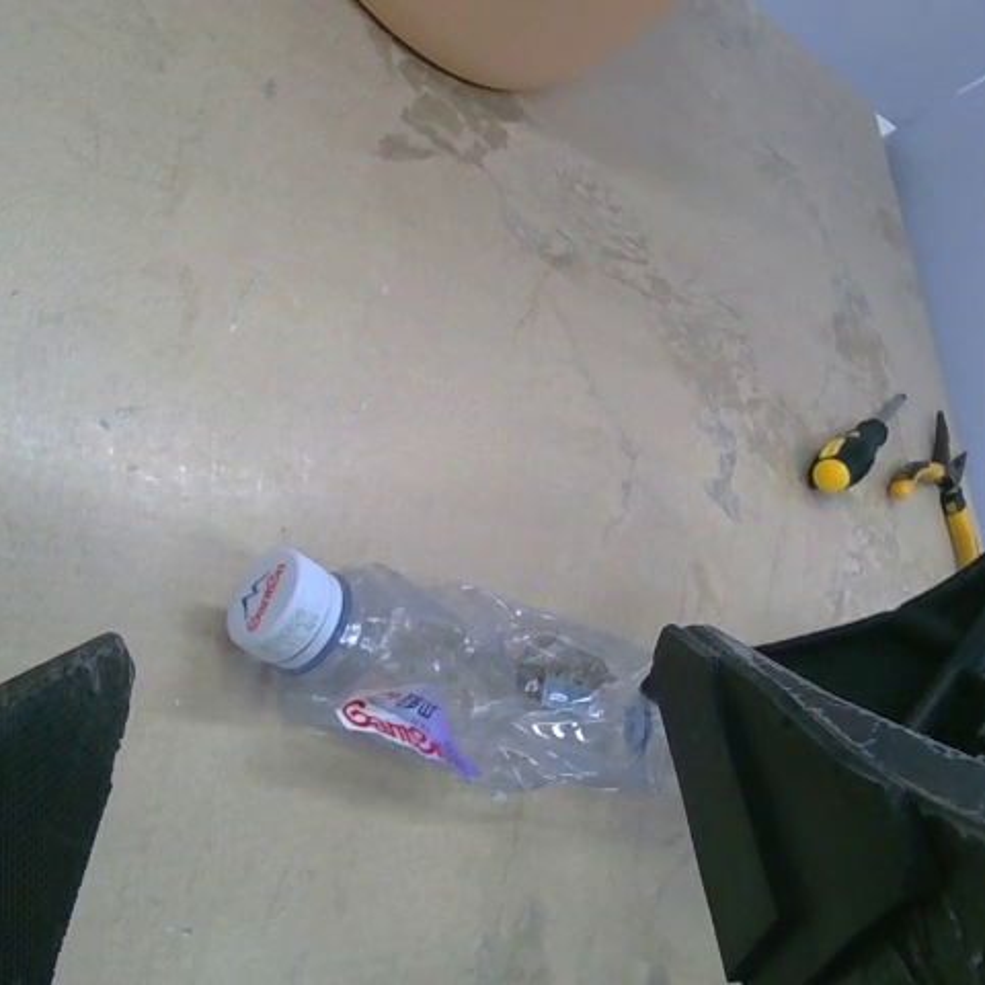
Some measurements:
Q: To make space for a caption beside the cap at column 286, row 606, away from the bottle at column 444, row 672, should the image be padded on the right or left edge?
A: left
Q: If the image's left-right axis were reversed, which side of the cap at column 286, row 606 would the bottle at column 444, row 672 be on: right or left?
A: left
